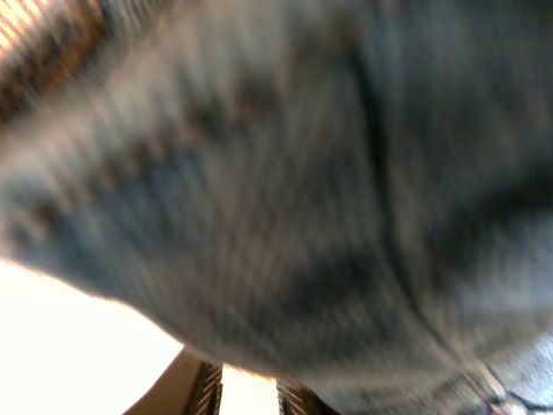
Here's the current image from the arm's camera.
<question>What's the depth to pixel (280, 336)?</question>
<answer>3.8 in</answer>
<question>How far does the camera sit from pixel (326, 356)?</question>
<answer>3.8 in</answer>
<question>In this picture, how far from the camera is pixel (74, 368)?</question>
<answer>6.0 in</answer>
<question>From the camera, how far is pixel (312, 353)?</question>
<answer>3.8 in</answer>
